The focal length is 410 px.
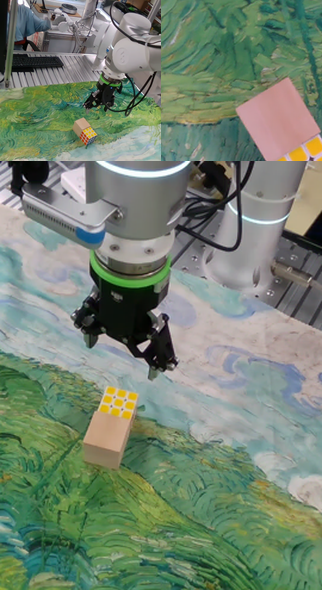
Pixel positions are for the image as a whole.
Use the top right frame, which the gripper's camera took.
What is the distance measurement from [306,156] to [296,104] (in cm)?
5.1

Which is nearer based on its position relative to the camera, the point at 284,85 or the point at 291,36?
the point at 284,85

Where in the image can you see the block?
(279, 119)

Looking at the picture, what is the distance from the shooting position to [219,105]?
455mm

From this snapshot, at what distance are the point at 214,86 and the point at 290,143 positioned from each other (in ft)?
0.369

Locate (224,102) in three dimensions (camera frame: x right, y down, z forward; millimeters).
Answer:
(-18, 24, 454)

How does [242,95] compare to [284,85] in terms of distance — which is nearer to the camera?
[284,85]

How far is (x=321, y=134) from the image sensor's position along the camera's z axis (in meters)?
0.443

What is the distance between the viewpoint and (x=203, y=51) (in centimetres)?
45.6

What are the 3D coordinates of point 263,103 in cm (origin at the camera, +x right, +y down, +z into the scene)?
(2.1, 2.2, 39.2)

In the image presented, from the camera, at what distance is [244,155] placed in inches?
17.78

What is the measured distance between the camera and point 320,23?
1.455ft

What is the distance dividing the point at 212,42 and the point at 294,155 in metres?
0.151

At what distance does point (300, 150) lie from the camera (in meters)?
0.390

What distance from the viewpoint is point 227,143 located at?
1.489 feet

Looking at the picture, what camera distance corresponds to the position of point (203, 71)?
45.6 centimetres

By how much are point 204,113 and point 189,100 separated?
0.85 inches
